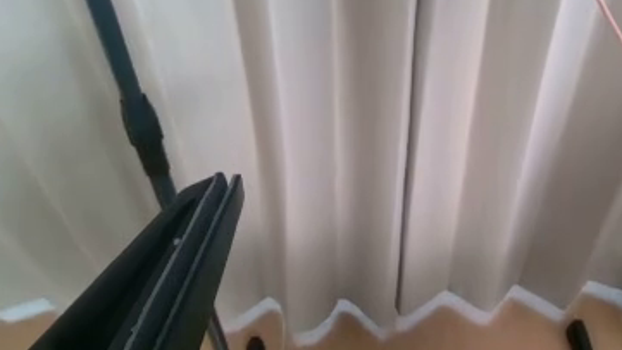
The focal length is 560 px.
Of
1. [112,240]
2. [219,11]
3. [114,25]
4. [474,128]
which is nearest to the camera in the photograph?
[114,25]

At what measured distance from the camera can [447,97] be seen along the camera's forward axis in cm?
87.0

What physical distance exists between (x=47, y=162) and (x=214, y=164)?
268 mm

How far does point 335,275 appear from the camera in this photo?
49.09 inches

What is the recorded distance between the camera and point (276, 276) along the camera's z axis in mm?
1203

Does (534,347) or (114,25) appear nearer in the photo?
(114,25)

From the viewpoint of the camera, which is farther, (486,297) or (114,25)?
(486,297)

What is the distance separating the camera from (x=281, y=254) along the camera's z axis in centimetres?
111.6

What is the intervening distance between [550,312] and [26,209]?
117.2 centimetres

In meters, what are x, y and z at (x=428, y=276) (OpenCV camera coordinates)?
(0.262, 0.228, 1.226)

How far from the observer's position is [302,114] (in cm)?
90.2

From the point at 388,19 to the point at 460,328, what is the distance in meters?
0.857

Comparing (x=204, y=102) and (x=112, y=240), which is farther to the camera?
(x=112, y=240)

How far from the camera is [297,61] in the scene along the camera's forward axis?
83.6 centimetres

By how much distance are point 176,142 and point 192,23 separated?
217mm

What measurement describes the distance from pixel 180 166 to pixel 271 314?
56.4cm

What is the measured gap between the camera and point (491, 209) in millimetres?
1060

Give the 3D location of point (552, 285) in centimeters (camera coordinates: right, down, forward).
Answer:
(57.9, 26.5, 127.0)

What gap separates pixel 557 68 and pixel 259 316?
0.895 meters

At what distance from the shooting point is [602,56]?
0.845 metres

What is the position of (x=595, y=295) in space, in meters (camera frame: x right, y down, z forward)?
(0.741, 0.314, 1.358)

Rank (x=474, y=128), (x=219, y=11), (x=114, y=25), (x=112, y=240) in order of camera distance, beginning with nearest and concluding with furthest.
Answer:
(x=114, y=25), (x=219, y=11), (x=474, y=128), (x=112, y=240)

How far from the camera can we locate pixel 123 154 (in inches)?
40.56
